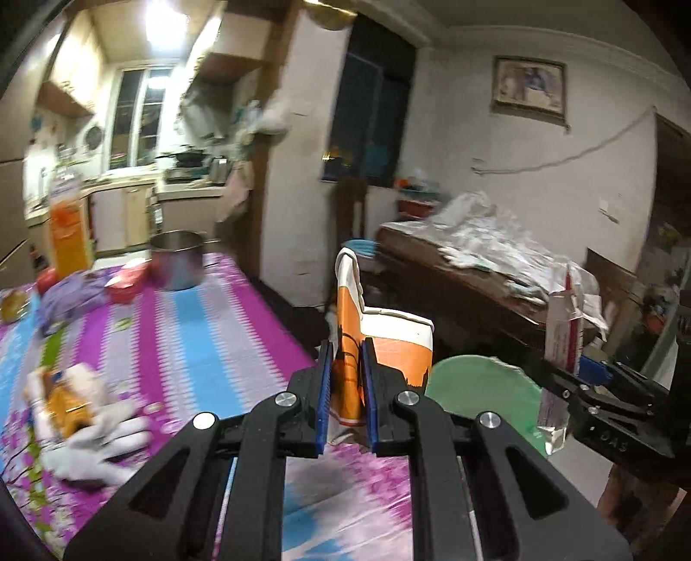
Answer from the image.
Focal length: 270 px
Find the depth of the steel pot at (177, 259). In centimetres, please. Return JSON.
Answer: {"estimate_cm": 43.4}
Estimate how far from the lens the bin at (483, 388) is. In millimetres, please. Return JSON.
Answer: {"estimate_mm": 425}
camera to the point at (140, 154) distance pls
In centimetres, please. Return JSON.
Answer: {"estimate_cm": 220.2}
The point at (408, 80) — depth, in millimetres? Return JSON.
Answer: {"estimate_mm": 1705}
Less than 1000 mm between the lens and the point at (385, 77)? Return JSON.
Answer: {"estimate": false}
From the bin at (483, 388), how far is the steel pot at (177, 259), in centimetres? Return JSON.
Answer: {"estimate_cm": 63.6}
